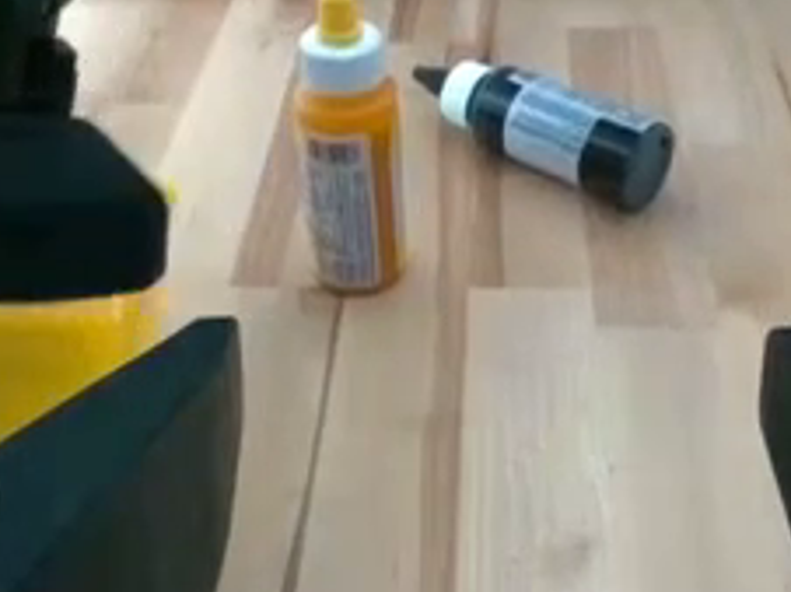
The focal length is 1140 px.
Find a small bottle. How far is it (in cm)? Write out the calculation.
Location: (348, 96)
Opposite edges: (299, 130), (397, 125)
Size in pixels = √((397 − 299)² + (130 − 125)²) = 98 px
True size ≈ 3.2 cm
Distance = focal length × true size ÷ size in pixels = 1140 × 3.2 ÷ 98 = 37.2 cm
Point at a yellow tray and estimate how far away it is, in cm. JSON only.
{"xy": [36, 352], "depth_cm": 38.8}
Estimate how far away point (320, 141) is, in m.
0.372
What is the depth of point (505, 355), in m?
0.377
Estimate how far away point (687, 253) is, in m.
0.415
